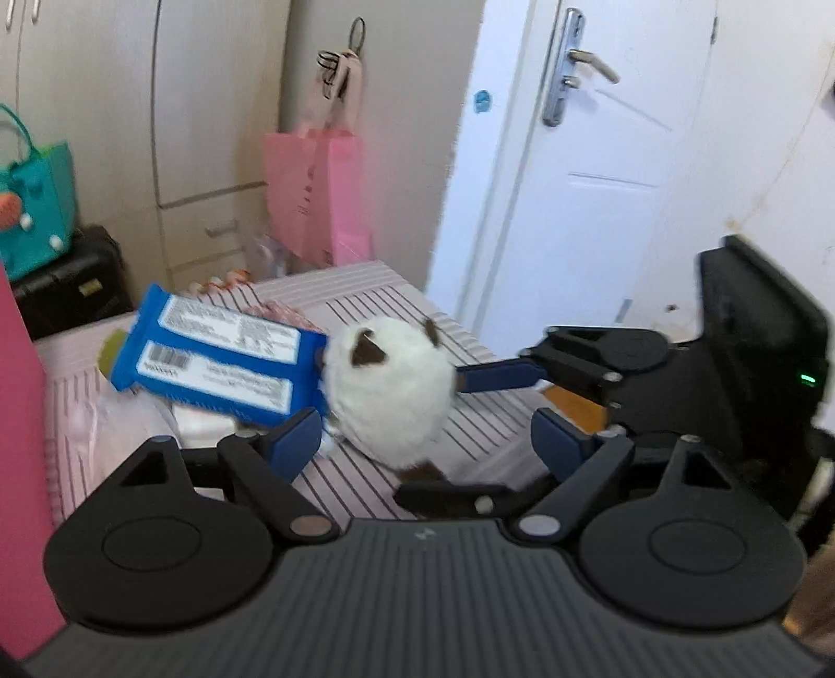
i wonder if the white plush animal is wider than 3 cm
True or false?

True.

